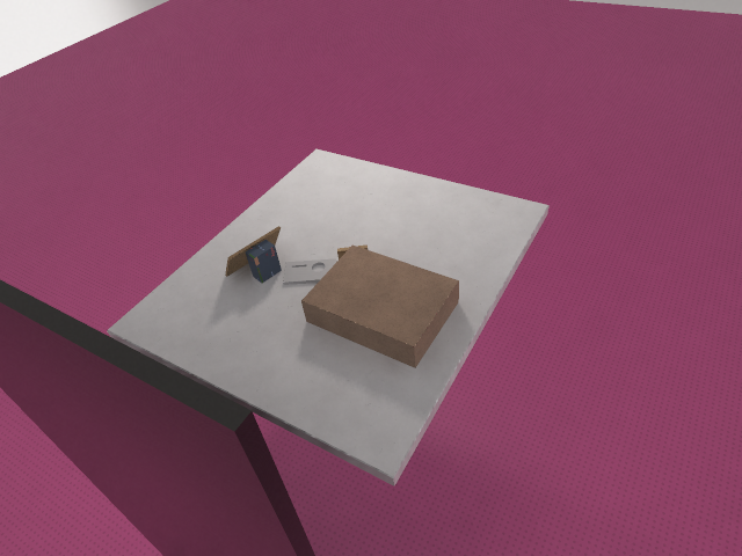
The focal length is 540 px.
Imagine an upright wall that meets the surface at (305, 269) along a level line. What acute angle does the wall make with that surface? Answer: Roughly 89 deg
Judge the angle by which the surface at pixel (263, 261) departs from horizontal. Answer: Roughly 89 deg
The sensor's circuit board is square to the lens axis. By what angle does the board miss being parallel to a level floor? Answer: Roughly 46 deg
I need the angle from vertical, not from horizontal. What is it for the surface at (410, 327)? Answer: Roughly 90 deg
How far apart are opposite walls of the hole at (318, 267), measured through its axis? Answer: Roughly 3.0 centimeters
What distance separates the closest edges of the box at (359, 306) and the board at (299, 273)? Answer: Roughly 1.2 centimeters
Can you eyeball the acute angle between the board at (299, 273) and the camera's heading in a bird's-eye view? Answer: Roughly 85 deg
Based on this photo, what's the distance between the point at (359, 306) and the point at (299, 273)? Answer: Roughly 21.8 centimeters
